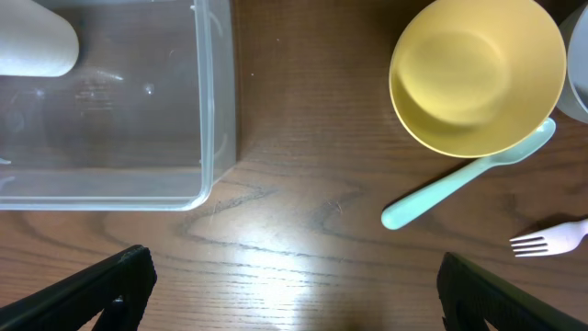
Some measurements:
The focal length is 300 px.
> left/right distance from the fingertips to the yellow bowl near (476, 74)
Right 15.6 centimeters.
> left/right distance from the fingertips to the pale teal spoon
Right 14.8 centimeters.
> From the end effector's own viewpoint, up or down to point at the yellow bowl?
Up.
> so is the white fork left of the tool tip or what
No.
